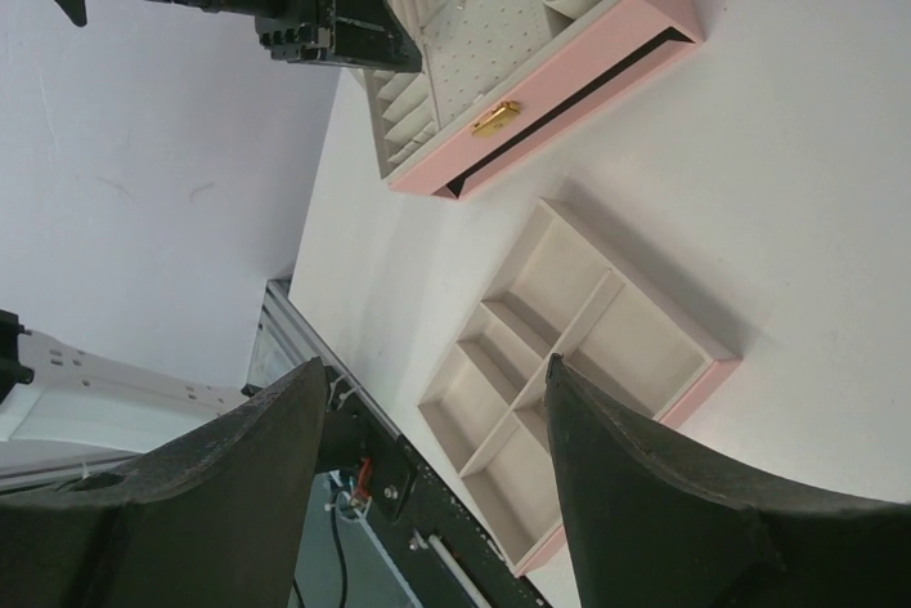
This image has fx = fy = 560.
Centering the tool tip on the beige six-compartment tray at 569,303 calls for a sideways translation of 94 mm to the right.
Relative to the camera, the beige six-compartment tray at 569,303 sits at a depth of 397 mm.
